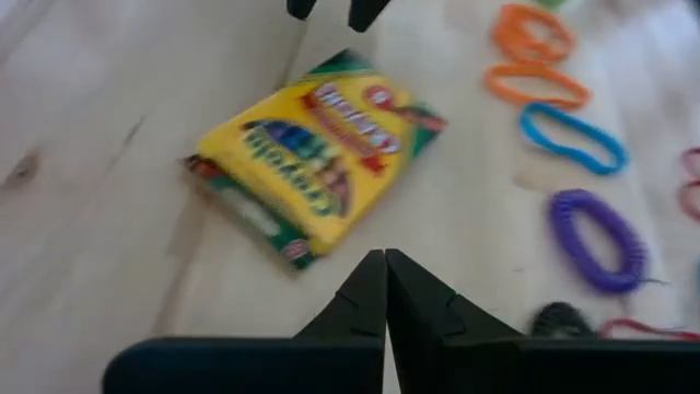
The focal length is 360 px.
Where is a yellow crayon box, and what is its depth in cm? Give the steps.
Location: (300, 163)
Edge pixels: (265, 99), (375, 200)
Apparent span = √((375 - 265)² + (200 - 99)²) = 149 px
Actual span ≈ 6.9 cm
Distance from the camera = focal length × actual span / apparent span = 360 × 6.9 / 149 = 16.7 cm
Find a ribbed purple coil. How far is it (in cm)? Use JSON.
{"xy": [618, 282], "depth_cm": 17.0}
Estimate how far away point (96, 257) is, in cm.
12.8
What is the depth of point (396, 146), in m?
0.170
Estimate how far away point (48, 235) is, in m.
0.127
